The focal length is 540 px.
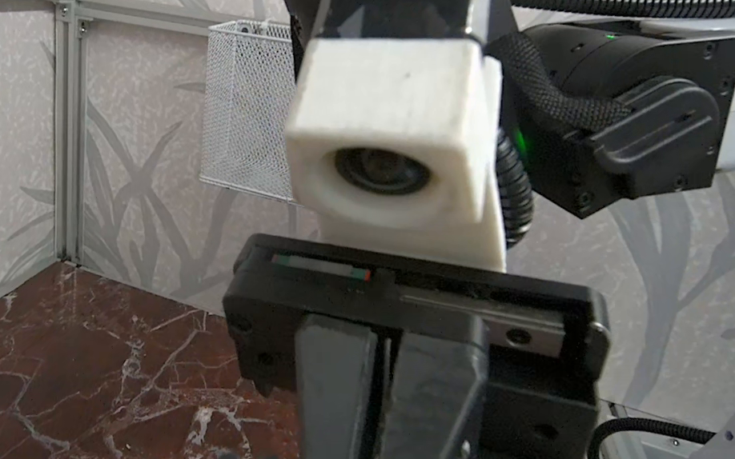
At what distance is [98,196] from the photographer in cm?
78.9

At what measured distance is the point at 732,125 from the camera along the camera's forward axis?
251mm

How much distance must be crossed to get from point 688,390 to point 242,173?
60.0cm

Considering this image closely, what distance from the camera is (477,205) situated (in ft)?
0.33

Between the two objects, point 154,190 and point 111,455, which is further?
point 154,190

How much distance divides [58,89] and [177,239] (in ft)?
0.91

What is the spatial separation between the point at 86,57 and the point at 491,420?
0.76 m

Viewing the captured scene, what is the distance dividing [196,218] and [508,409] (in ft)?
2.27

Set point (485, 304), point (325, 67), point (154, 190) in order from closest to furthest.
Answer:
point (325, 67) → point (485, 304) → point (154, 190)

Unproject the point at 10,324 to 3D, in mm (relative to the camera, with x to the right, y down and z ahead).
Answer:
(-449, 114, 610)

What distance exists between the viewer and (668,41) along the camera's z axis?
232 mm

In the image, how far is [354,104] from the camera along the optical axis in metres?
0.09

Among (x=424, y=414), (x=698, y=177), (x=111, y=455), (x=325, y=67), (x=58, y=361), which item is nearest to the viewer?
(x=325, y=67)

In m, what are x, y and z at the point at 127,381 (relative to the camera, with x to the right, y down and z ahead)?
(-0.274, 0.162, 0.584)

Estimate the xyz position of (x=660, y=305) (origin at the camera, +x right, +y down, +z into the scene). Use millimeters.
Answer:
(332, 79, 740)

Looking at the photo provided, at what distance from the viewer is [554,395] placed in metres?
0.16

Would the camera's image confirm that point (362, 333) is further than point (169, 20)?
No

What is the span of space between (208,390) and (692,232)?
574 millimetres

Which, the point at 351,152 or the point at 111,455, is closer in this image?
the point at 351,152

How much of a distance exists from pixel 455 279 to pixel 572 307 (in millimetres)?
29

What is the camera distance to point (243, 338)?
0.529 ft

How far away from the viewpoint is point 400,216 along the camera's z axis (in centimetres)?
10.9

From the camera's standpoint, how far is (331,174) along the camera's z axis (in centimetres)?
10.1
